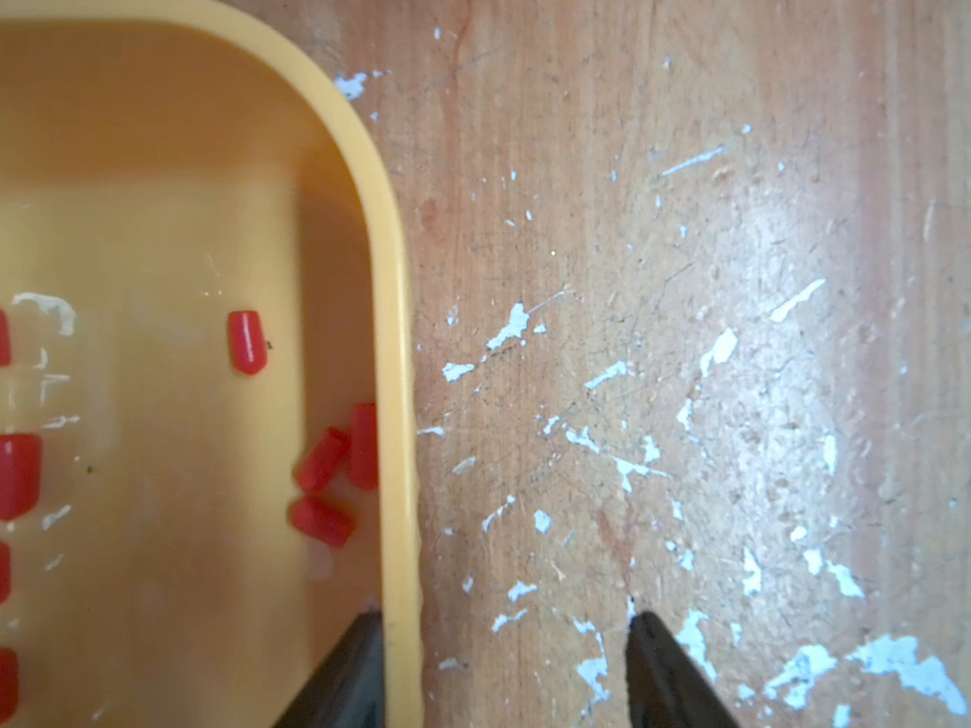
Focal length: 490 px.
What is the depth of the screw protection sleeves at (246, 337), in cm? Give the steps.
True size ≈ 1.8 cm
Opposite edges: (242, 311), (252, 374)
Size in the image = sqrt((252 - 242)^2 + (374 - 311)^2) = 64 px
Depth = focal length * true size / size in the image = 490 * 1.8 / 64 = 13.8 cm
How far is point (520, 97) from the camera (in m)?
0.149
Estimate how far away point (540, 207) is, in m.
0.149
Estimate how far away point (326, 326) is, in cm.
14.5
